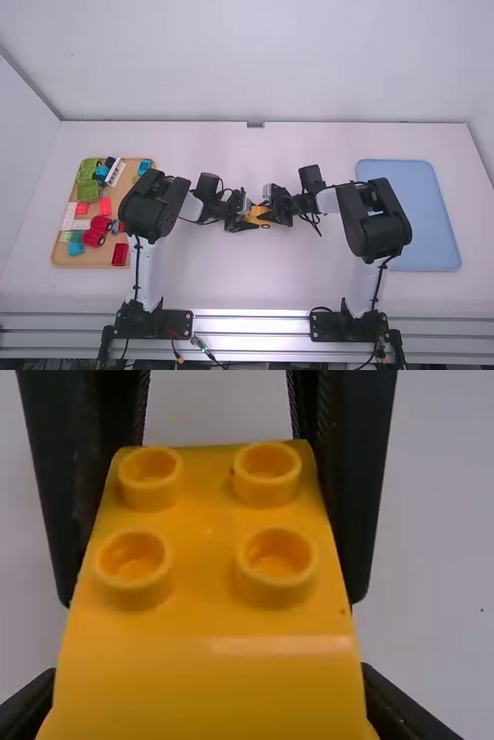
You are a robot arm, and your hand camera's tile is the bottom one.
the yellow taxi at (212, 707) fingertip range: 2.0 in
